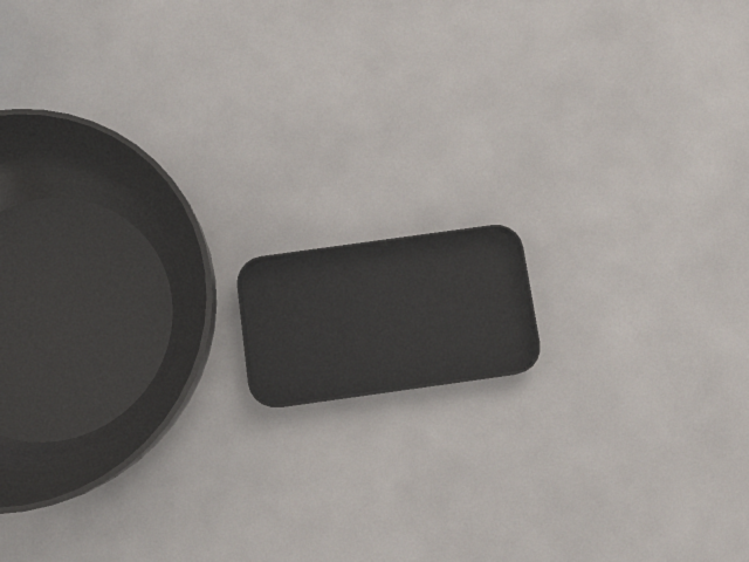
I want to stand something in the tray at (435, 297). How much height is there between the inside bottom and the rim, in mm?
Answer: 10
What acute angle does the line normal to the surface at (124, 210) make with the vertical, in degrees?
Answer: 34
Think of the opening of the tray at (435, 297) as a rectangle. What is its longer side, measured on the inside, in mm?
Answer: 174
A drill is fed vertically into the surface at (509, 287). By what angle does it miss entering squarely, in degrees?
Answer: 0
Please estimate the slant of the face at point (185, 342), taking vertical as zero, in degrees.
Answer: 49
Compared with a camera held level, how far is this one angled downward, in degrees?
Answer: 80
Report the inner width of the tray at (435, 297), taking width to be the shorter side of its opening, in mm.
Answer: 90
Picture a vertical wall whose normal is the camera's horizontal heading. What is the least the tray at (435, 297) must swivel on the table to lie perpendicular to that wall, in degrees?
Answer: 82
